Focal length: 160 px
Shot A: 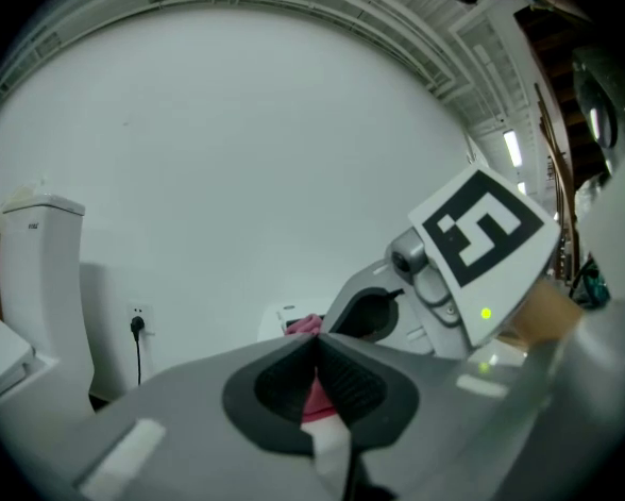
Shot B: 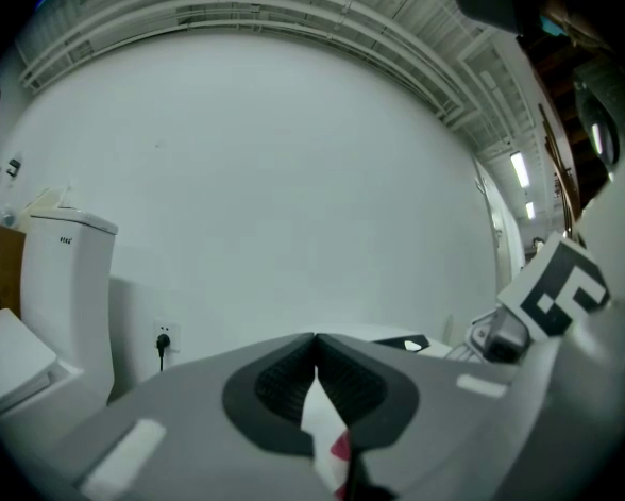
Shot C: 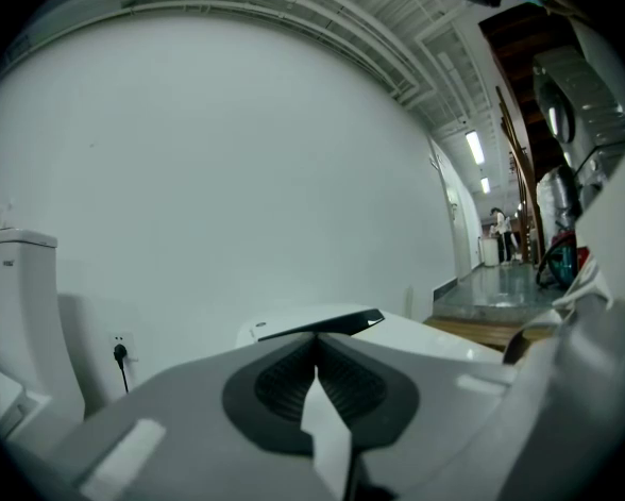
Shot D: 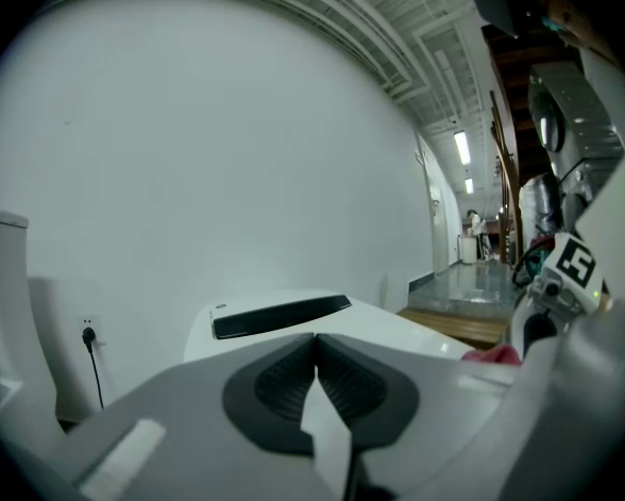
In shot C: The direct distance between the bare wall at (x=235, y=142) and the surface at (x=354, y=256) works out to 24.6 inches.
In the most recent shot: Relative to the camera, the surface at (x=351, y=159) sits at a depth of 31.1 inches.
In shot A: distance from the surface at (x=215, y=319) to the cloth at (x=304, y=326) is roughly 13.6 inches
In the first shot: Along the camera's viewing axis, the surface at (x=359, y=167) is 22.5 inches out.
